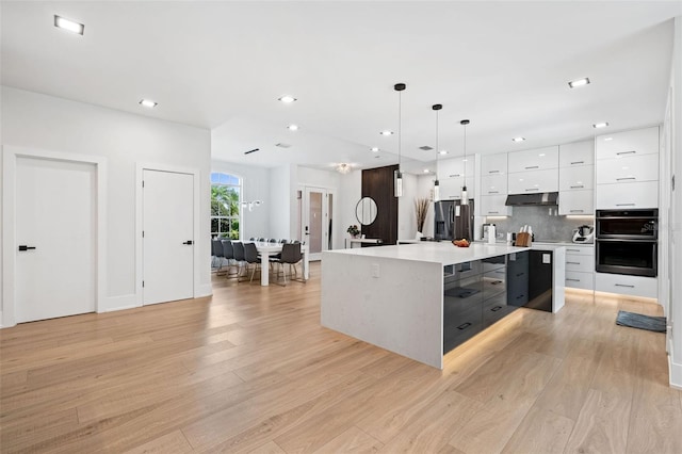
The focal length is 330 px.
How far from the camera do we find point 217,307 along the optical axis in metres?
4.50

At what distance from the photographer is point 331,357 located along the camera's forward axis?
2.85 m

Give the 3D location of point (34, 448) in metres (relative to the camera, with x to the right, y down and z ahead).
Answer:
(-1.59, 1.14, 1.70)

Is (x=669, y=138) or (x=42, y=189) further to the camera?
(x=42, y=189)

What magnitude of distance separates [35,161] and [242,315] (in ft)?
9.86

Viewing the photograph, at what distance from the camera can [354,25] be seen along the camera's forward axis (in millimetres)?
2406

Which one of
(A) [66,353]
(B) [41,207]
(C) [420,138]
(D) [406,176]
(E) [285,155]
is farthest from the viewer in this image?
(D) [406,176]

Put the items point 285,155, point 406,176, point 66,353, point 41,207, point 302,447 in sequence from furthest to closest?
1. point 406,176
2. point 285,155
3. point 41,207
4. point 66,353
5. point 302,447

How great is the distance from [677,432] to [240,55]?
13.1 feet

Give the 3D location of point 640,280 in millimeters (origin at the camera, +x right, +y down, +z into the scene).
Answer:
(4390, 788, 4809)

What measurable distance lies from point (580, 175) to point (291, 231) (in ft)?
20.9

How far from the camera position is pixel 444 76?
10.6ft

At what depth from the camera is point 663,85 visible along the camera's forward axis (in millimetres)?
3402

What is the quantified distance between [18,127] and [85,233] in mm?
1349

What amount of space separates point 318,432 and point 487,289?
229cm

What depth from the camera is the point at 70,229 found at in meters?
4.06

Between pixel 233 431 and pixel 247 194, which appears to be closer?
pixel 233 431

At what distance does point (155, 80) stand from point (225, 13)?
5.15ft

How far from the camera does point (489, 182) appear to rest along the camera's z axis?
6.58 meters

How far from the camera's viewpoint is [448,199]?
23.4ft

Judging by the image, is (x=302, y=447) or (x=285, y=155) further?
(x=285, y=155)

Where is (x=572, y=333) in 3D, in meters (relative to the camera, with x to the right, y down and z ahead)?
(2.49, 1.14, 3.53)

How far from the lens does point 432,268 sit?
2.67m
